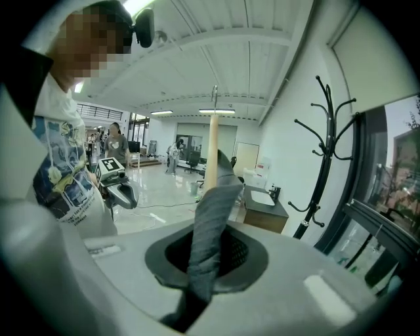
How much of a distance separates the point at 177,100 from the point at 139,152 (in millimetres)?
2767

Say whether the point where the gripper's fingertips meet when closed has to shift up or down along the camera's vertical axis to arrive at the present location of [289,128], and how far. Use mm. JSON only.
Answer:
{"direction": "up", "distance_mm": 666}

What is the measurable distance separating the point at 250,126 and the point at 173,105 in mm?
3334

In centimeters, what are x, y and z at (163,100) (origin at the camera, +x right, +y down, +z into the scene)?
(-184.5, -258.2, 318.0)

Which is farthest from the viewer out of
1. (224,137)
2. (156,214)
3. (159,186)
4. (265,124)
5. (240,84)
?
(224,137)

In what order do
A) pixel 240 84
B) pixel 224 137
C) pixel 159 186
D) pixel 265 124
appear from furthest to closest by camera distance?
pixel 224 137
pixel 265 124
pixel 159 186
pixel 240 84

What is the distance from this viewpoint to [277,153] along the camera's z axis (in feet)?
5.433

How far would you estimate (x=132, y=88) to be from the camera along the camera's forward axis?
203.8cm

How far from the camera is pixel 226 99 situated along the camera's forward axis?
259.4 centimetres

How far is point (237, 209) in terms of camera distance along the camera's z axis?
7.097 ft

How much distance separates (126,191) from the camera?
0.851 feet

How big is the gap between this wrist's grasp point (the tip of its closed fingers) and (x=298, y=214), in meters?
1.071

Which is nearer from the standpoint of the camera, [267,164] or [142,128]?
[267,164]

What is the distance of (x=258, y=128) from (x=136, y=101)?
530.3 cm

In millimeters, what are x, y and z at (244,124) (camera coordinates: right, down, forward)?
(1505, -1942, 4116)

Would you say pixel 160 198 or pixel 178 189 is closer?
pixel 160 198

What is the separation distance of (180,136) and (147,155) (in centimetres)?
237.9

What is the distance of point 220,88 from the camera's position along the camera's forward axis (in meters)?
2.194

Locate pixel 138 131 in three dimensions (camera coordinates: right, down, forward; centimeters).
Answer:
(-447.8, -221.8, 510.0)

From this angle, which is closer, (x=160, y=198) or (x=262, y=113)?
(x=160, y=198)

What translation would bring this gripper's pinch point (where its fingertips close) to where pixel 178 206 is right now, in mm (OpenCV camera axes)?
(-679, 779, 1878)

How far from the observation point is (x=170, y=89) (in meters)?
2.372

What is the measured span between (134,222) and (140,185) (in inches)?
61.26

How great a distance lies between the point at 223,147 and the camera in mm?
4565

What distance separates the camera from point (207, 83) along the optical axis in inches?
80.54

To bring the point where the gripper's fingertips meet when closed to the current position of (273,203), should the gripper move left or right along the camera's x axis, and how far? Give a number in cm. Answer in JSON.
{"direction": "right", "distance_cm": 80.6}

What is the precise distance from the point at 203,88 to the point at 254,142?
2.935 m
